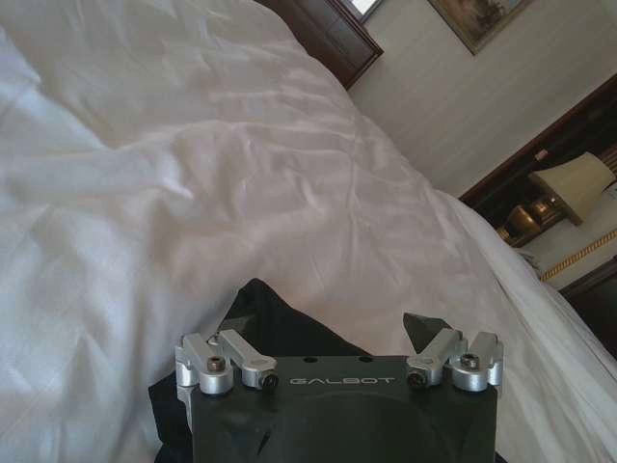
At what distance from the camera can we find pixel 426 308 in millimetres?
511

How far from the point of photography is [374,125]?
1460 millimetres

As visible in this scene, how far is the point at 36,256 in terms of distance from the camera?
16.9cm

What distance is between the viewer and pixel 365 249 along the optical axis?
46.3 centimetres

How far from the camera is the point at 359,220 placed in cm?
52.6

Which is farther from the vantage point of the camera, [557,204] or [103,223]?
[557,204]

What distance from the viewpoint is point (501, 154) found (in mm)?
3497

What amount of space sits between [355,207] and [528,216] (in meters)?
2.272

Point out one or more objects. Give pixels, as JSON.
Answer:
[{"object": "black cloth", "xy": [265, 313]}]

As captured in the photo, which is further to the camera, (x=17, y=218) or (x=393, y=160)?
(x=393, y=160)

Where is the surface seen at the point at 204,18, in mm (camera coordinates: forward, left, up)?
(572, 160, 332)

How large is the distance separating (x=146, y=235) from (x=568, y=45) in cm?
389.7

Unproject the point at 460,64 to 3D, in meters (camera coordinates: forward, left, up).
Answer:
(3.171, -1.262, 1.458)

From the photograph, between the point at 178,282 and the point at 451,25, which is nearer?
the point at 178,282

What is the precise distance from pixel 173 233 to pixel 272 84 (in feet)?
1.708

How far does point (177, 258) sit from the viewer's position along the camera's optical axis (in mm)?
227

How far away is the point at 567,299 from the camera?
2081 millimetres

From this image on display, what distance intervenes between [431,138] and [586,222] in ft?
4.966
